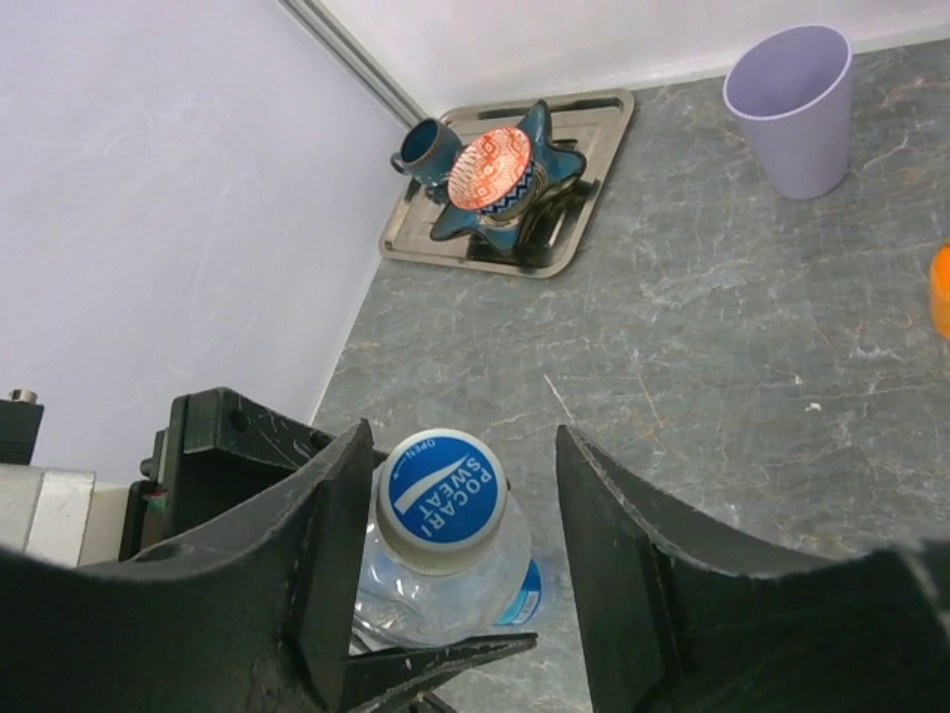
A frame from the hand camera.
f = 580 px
Input: How far apart are the fingertips and the orange bottle? Report lengths in centimeters. A rough figure will do.
Output: ~39 cm
Input: How big is the gap between the gripper tips and the white cap? Report lengths in centimeters. A rough figure will do.
Output: ~2 cm
